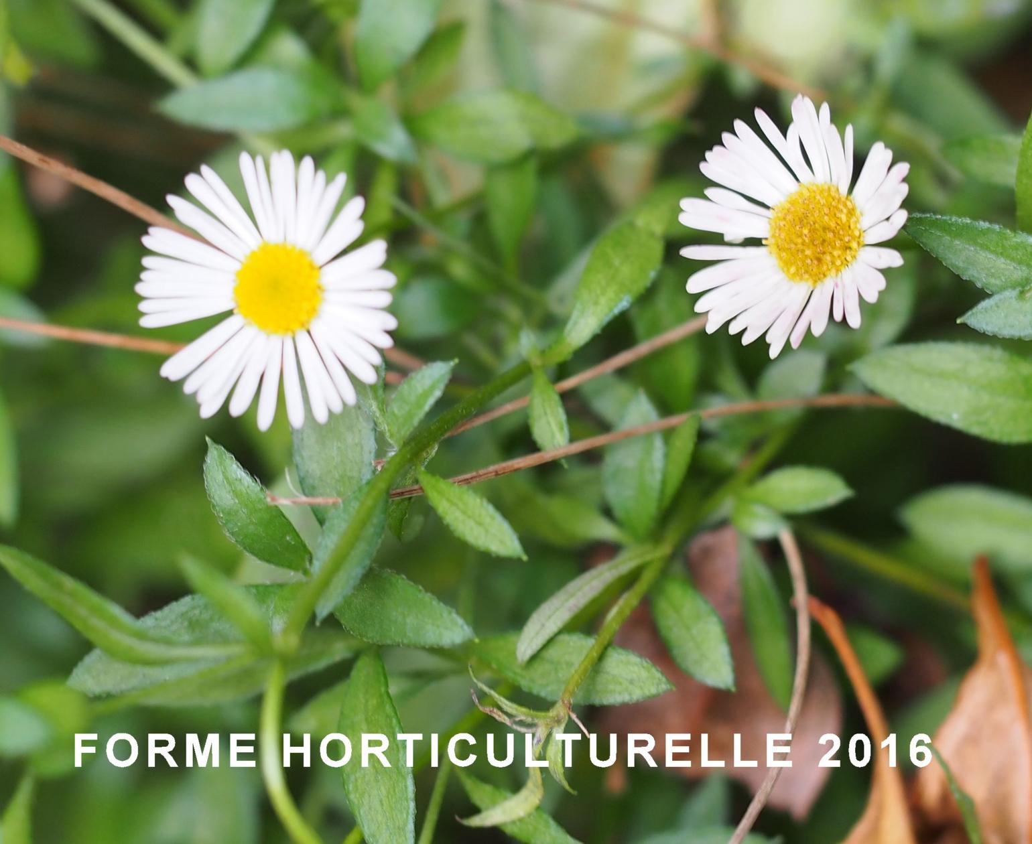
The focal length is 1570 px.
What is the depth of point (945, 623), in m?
0.17
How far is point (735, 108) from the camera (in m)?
0.18
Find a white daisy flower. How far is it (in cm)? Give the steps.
Location: (271, 292)
Endpoints: (210, 168), (322, 422)
Size in pixels = √((322 - 210)² + (422 - 168)²) = 278 px
True size ≈ 2.2 cm
Depth = focal length × true size / size in pixels = 1570 × 2.2 / 278 = 12.4 cm
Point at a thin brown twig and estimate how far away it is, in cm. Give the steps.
Location: (609, 439)
Endpoints: (273, 502), (892, 404)
Size in pixels = √((892 - 273)² + (502 - 404)²) = 627 px
True size ≈ 5.2 cm
Depth = focal length × true size / size in pixels = 1570 × 5.2 / 627 = 13.0 cm
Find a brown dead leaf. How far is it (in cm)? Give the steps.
Location: (731, 705)
Endpoints: (689, 550), (805, 814)
Size in pixels = √((805 - 689)² + (814 - 550)²) = 288 px
True size ≈ 2.8 cm
Depth = focal length × true size / size in pixels = 1570 × 2.8 / 288 = 15.3 cm
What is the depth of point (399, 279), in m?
0.15
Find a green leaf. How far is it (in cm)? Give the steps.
Location: (206, 670)
Endpoints: (68, 683), (343, 631)
Size in pixels = √((343 - 68)² + (683 - 631)²) = 280 px
True size ≈ 2.2 cm
Depth = focal length × true size / size in pixels = 1570 × 2.2 / 280 = 12.3 cm
